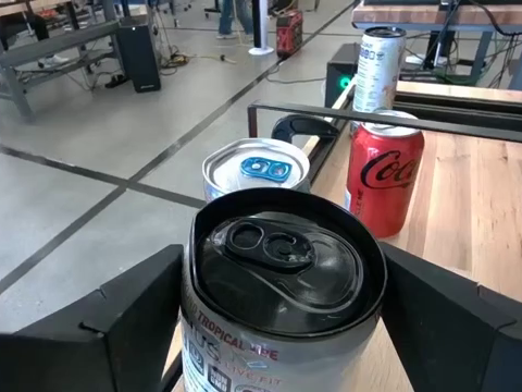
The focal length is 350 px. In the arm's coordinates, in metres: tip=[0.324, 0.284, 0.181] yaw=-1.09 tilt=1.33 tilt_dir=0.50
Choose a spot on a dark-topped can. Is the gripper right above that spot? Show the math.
Dark-topped can: pixel (284, 285)
Where the gripper would land: (279, 260)
Gap right in the image ≈ 0.000 m
Gap up in the image ≈ -0.017 m
Image right, in the arm's axes = (cos(yaw), sin(yaw)) = (cos(-1.09), sin(-1.09)) = (0.462, -0.887)
Image up, in the arm's axes = (-sin(yaw), cos(yaw)) = (0.887, 0.462)
Move = gap right · image right + gap up · image up = 0.000 · (0.462, -0.887) + (-0.017) · (0.887, 0.462) = (-0.015, -0.008) m
Target = tip + move = (0.324, 0.284) + (-0.015, -0.008) = (0.309, 0.276) m
Length of the move = √((-0.015)² + (-0.008)²) = 0.017 m
Lined up (within 0.02 m)? 0.017 < 0.02, so yes
